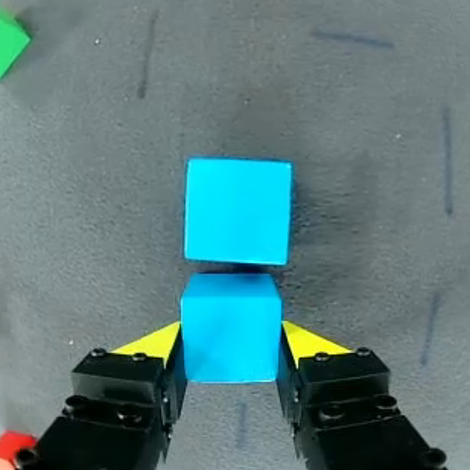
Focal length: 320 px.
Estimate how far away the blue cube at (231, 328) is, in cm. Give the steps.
Physical span: about 2.9 cm
Edges: (181, 328), (282, 328)
Span in the image = 282 - 181 = 101 px
Distance = focal length * physical span / span in the image = 320 * 2.9 / 101 = 9.2 cm
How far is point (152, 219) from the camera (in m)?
0.122
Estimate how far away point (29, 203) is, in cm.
12.4
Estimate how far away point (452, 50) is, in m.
0.112
